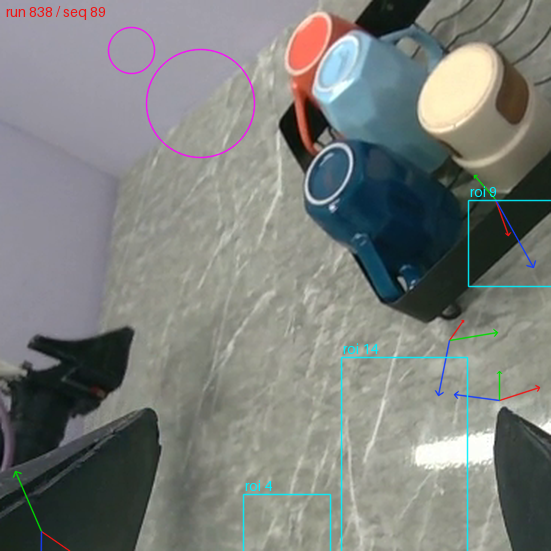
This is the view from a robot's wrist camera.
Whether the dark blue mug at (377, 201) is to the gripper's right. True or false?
true
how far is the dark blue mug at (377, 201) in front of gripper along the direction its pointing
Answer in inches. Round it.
10 inches
